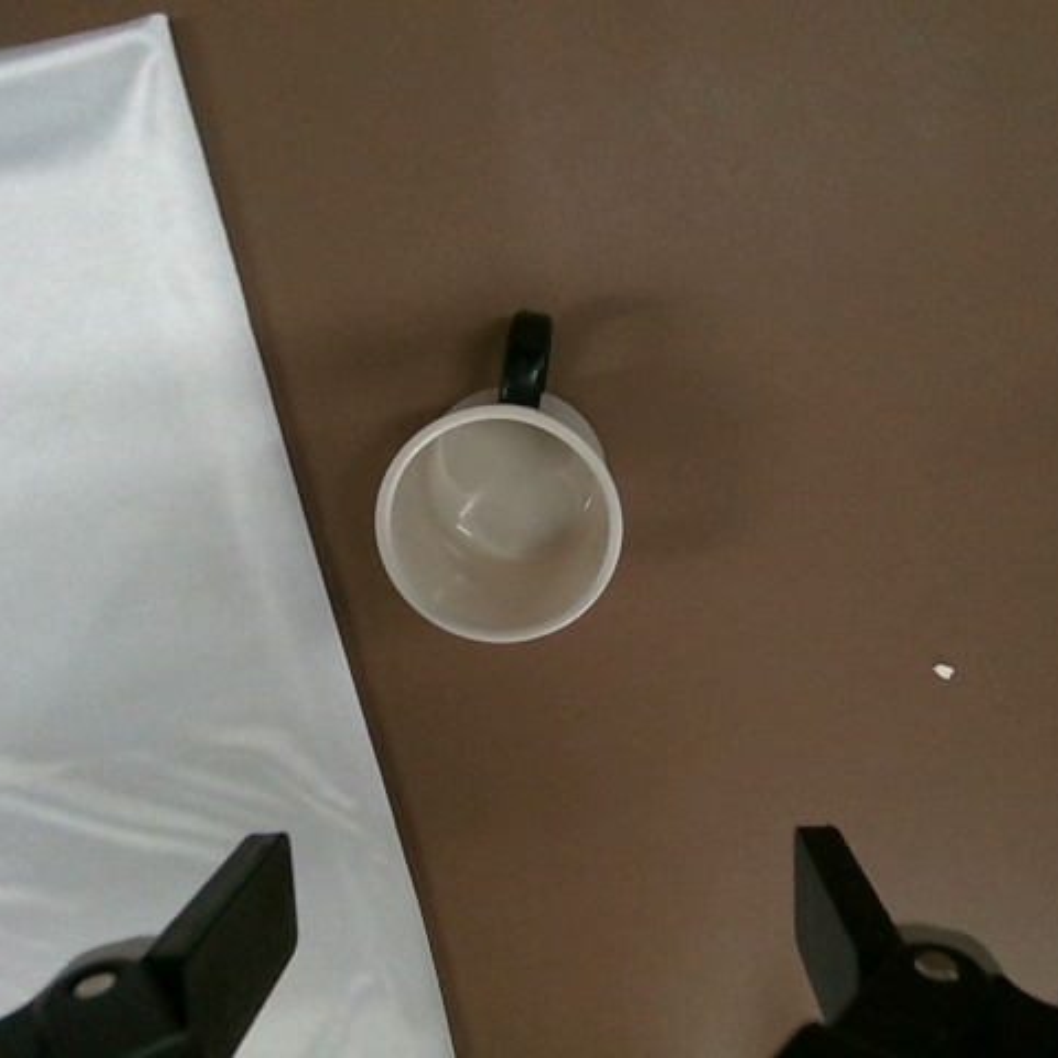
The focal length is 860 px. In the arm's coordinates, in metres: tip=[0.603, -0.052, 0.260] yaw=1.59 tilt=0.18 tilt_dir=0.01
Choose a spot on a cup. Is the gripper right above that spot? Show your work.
Cup: at (497, 501)
Where the gripper would land: (575, 496)
Gap right in the picture ≈ -0.038 m
Gap up in the picture ≈ -0.002 m
Picture right, in the arm's axes = (cos(yaw), sin(yaw)) = (cos(1.59), sin(1.59)) = (-0.019, 1.000)
Picture up, in the arm's axes = (-sin(yaw), cos(yaw)) = (-1.000, -0.019)
Move = gap right * picture right + gap up * picture up = -0.038 * (-0.019, 1.000) + (-0.002) * (-1.000, -0.019) = (0.003, -0.038) m
Target = tip + move = (0.603, -0.052) + (0.003, -0.038) = (0.606, -0.090) m
Distance to move = sqrt(0.003^2 + (-0.038)^2) = 0.038 m
Lined up (within 0.02 m)? 0.038 >= 0.02, so no
